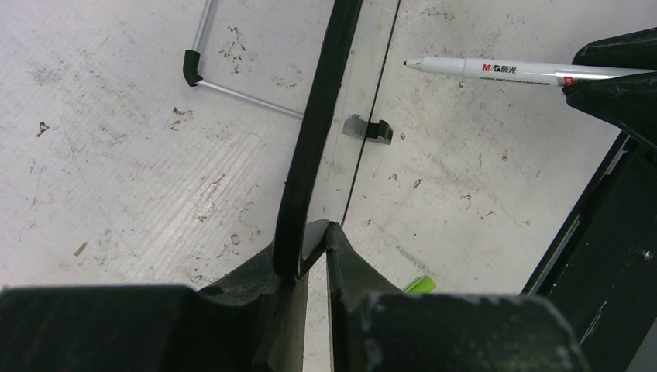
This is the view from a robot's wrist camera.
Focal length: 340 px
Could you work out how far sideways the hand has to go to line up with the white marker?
Right: 0.092 metres
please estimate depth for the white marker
0.156 metres
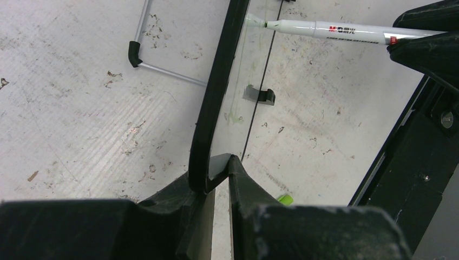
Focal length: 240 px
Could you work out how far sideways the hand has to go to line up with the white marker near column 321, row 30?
Right: 0.062 metres
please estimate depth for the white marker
0.145 metres
